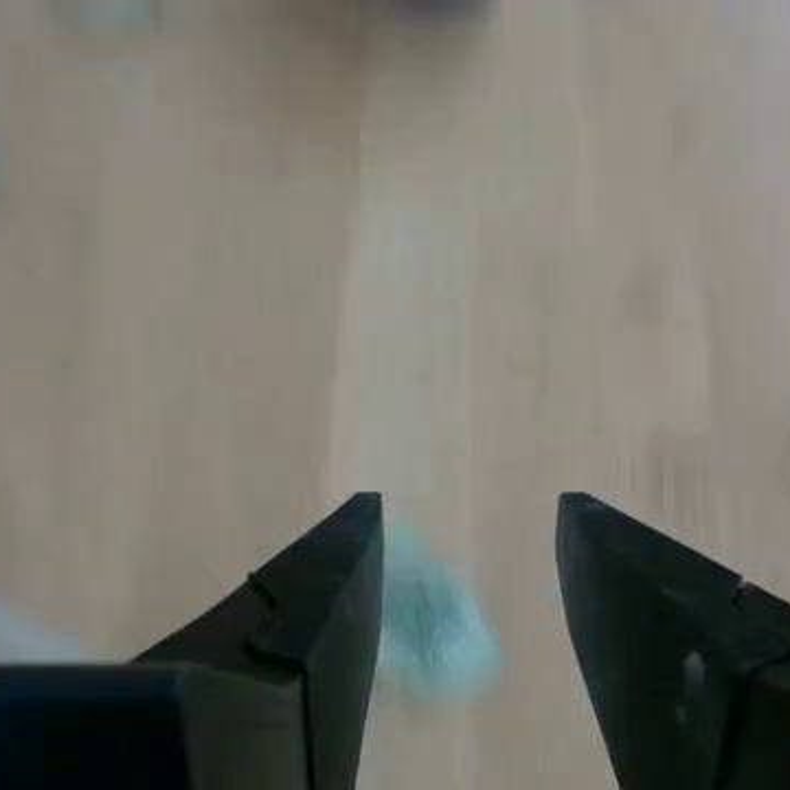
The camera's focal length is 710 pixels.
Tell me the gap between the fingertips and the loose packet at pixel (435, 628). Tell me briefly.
It measures 9 centimeters.
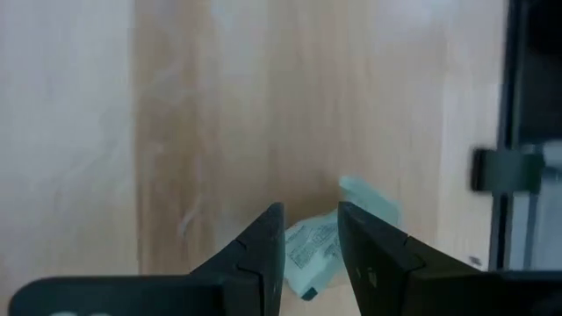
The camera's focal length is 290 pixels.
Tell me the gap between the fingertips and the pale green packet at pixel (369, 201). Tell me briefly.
It measures 3 centimeters.
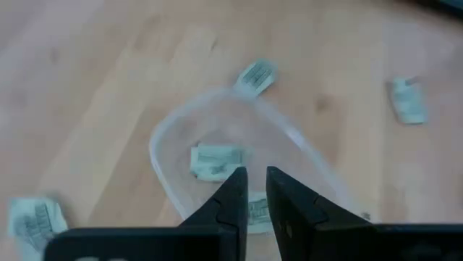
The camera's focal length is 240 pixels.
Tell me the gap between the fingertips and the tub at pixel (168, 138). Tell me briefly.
It measures 11 centimeters.
